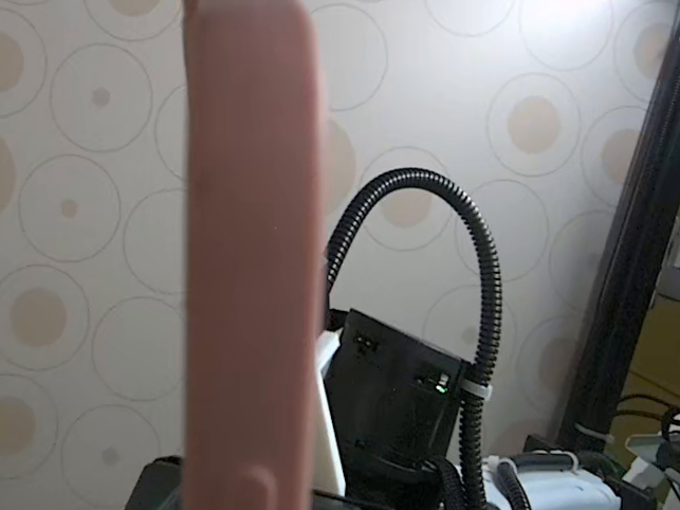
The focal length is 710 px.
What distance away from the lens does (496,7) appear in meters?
0.77

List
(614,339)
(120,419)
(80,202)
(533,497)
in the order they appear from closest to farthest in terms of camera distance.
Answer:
(533,497) < (80,202) < (120,419) < (614,339)

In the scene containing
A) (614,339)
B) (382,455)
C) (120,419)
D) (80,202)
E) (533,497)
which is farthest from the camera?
(614,339)

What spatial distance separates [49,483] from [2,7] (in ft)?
1.52

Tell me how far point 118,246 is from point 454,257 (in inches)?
14.13

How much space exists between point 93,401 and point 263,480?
28.83 inches

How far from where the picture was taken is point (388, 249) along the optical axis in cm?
78.6

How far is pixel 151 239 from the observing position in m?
0.72

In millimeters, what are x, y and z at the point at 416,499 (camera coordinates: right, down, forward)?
(33, 106, 365)

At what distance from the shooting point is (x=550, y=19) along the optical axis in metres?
0.79

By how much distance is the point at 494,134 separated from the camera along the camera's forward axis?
792mm

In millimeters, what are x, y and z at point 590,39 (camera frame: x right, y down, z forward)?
(264, -221, 800)

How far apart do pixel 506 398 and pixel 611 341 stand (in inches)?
4.87

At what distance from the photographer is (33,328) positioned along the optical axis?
27.99 inches

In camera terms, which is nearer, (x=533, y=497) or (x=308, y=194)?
(x=308, y=194)

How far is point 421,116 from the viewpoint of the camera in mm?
770

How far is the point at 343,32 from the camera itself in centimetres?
73.5

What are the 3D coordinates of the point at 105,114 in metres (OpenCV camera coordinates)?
(-0.242, -0.134, 0.693)

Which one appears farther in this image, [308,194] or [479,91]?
[479,91]

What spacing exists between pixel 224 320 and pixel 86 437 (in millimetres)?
752

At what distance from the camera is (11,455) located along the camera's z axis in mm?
726

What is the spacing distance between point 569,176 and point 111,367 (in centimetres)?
52.8

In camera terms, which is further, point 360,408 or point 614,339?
point 614,339
